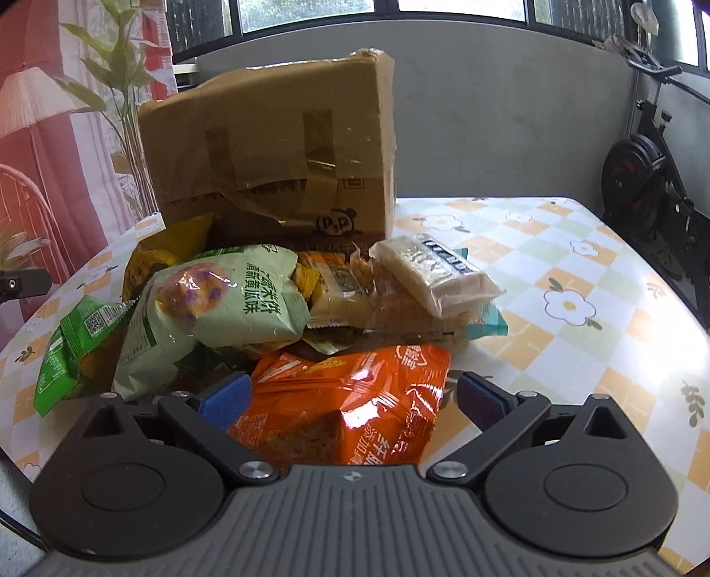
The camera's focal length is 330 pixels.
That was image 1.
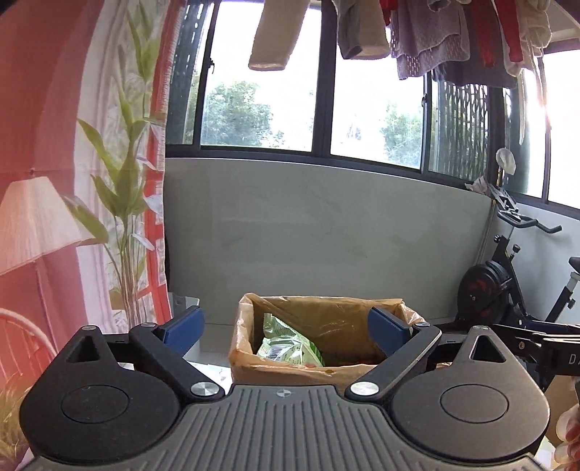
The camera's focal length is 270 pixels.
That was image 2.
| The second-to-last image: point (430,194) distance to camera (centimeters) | 155.6 |
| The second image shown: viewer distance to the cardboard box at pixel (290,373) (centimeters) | 28.9 |
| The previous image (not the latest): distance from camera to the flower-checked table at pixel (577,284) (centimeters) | 29.5 |
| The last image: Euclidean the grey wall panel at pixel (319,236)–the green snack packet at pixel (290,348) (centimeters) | 118.3 |
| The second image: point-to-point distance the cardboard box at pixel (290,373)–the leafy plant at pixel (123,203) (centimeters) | 50.6 |
